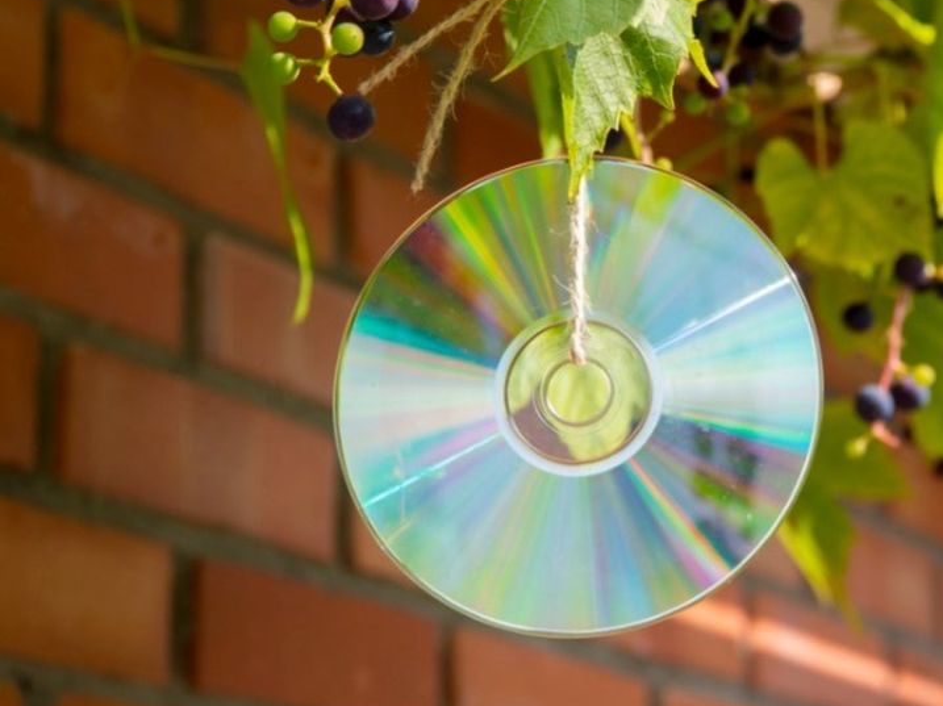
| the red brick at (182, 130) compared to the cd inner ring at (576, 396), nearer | the cd inner ring |
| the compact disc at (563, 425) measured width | 0.119 meters |
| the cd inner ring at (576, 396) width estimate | 0.043 meters |
